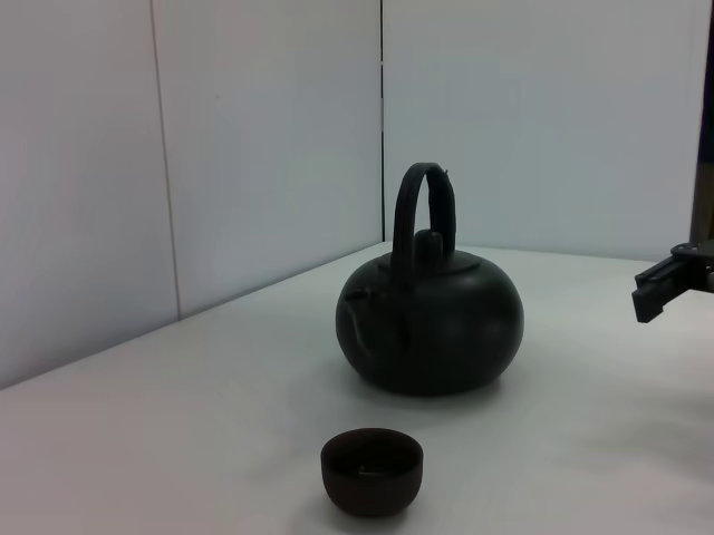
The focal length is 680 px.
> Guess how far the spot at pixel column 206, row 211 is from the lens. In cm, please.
69.1
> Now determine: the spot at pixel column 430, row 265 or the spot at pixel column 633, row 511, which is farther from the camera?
spot at pixel column 430, row 265
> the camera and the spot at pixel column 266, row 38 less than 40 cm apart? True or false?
false
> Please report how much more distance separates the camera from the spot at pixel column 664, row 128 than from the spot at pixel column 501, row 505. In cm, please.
44.7
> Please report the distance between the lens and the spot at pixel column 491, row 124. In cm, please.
88.7
